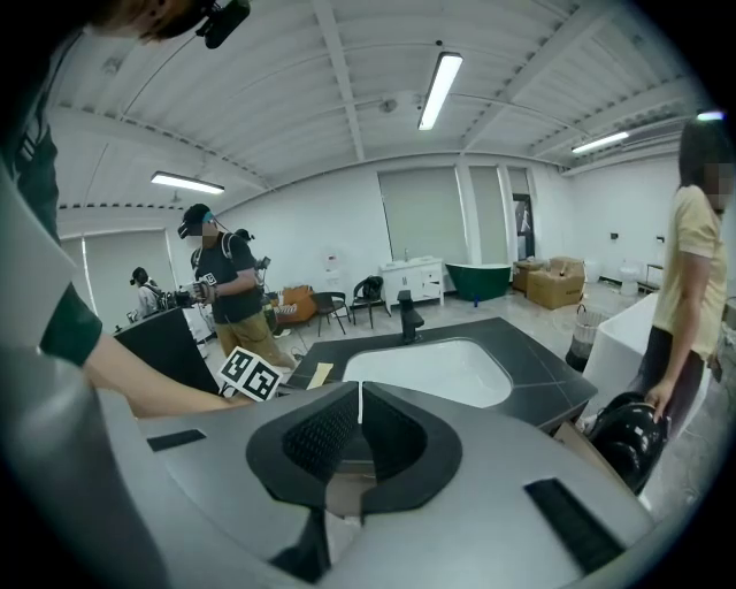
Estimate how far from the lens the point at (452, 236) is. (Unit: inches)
It's about 120.2 inches away.

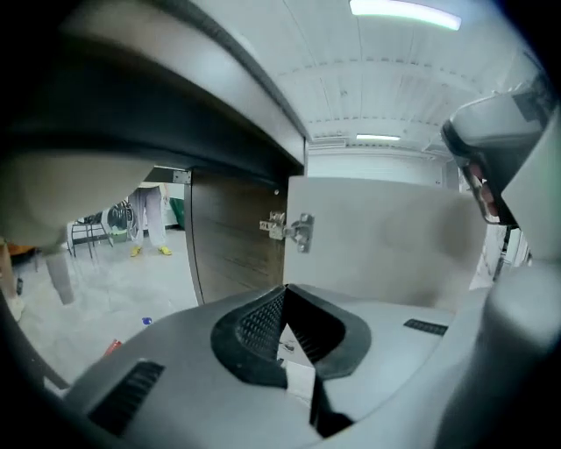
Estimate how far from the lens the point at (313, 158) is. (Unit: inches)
It's about 183.3 inches away.

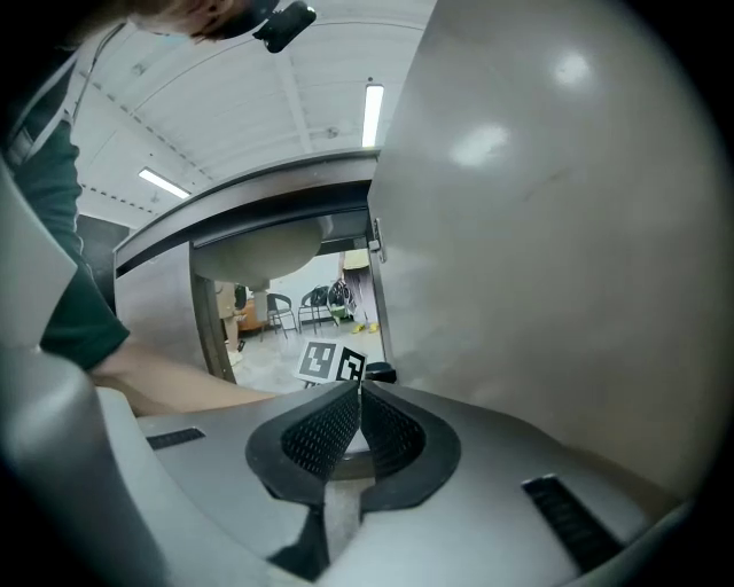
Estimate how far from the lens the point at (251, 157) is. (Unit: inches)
It's about 79.1 inches away.

